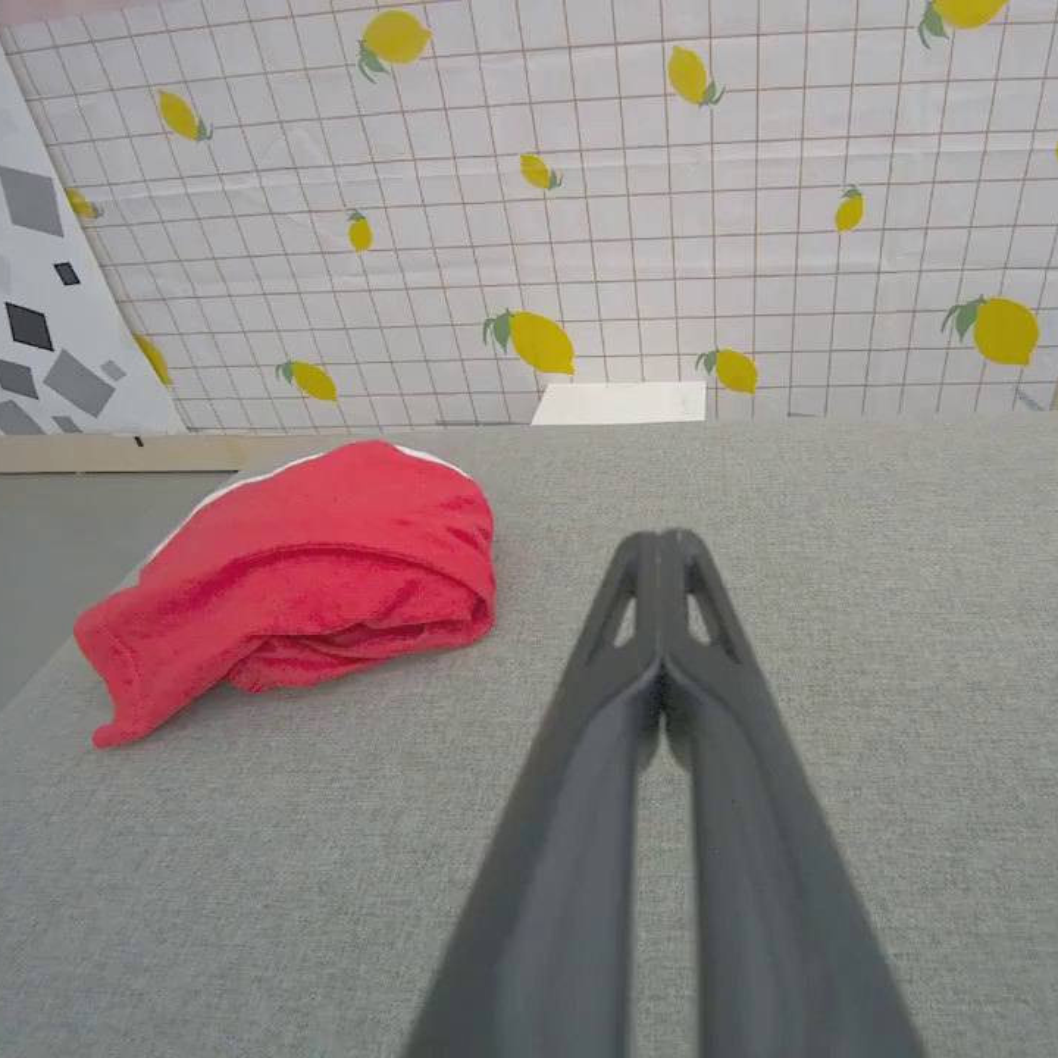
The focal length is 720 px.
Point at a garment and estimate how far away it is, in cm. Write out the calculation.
Pixel: (321, 575)
Edge pixels: (77, 639), (491, 520)
Apparent size = √((491 - 77)² + (639 - 520)²) = 431 px
Actual size ≈ 17.5 cm
Distance = focal length × actual size / apparent size = 720 × 17.5 / 431 = 29.2 cm
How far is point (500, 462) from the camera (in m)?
0.425
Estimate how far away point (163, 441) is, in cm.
110.2
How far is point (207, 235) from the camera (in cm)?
89.7
